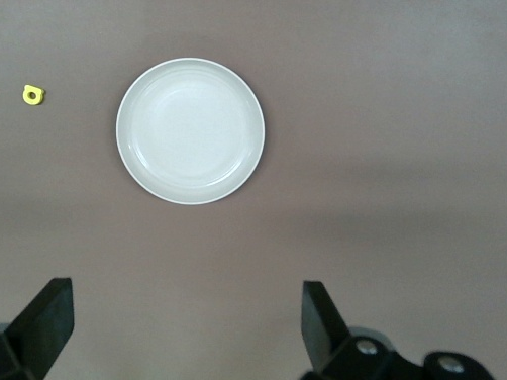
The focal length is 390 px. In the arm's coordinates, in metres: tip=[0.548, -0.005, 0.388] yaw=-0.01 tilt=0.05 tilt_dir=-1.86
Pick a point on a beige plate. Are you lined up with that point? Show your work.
Beige plate: at (133, 160)
Spot straight below the gripper: (210, 144)
Gap right in the picture ≈ -0.106 m
Gap up in the picture ≈ -0.020 m
Picture right, in the arm's axes = (cos(yaw), sin(yaw)) = (cos(-0.01), sin(-0.01)) = (1.000, -0.010)
Picture up, in the arm's axes = (-sin(yaw), cos(yaw)) = (0.010, 1.000)
Move = gap right × picture right + gap up × picture up = -0.106 × (1.000, -0.010) + (-0.020) × (0.010, 1.000) = (-0.106, -0.019) m
Target = tip + move = (0.548, -0.005) + (-0.106, -0.019) = (0.442, -0.024) m
Distance to move = √((-0.106)² + (-0.019)²) = 0.108 m
Lined up (within 0.02 m)? 0.108 ≥ 0.02, so no
